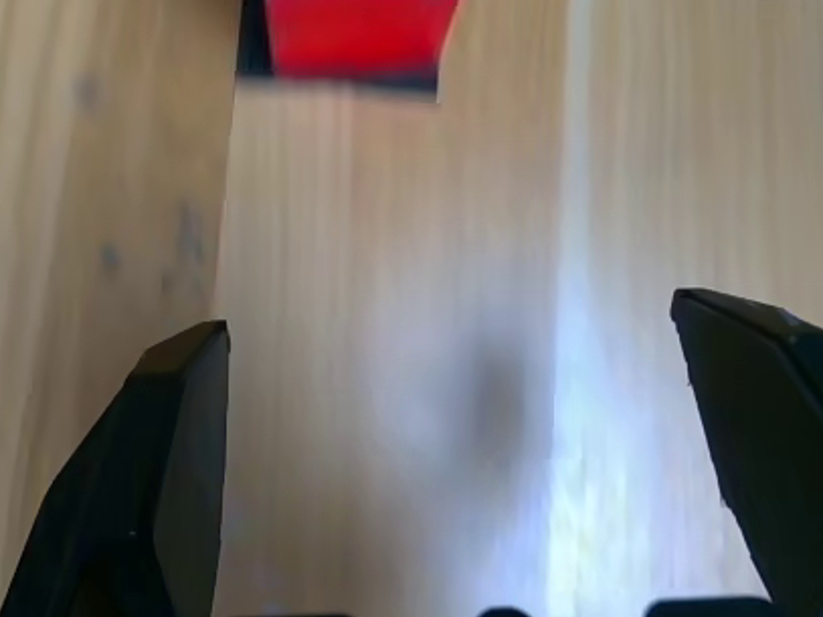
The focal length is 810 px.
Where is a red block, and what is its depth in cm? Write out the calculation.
Position in the image: (348, 19)
Opposite edges: (270, 26), (455, 8)
Span in pixels = √((455 - 270)² + (26 - 8)²) = 186 px
True span ≈ 3.9 cm
Depth = focal length × true span / span in pixels = 810 × 3.9 / 186 = 17.0 cm
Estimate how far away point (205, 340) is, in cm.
11.5
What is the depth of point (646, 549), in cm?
19.0
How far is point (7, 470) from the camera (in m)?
0.185
